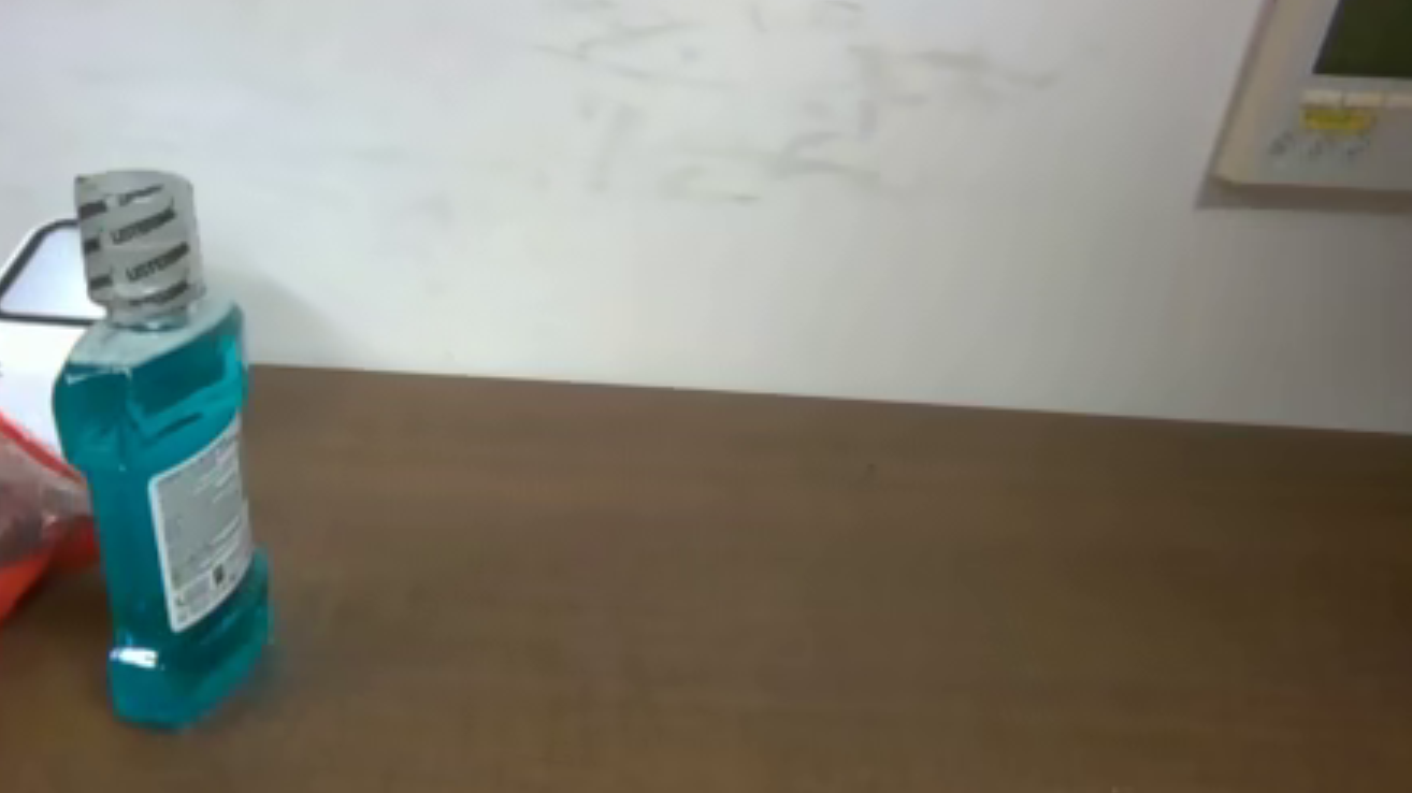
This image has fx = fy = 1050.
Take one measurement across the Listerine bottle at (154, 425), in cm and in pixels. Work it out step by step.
Actual span ~ 17.7 cm
Edges: (128, 171), (185, 722)
Span in pixels = sqrt((185 - 128)**2 + (722 - 171)**2) = 554 px
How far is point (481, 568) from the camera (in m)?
0.45
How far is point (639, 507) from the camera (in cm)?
50.6
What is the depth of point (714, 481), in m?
0.53
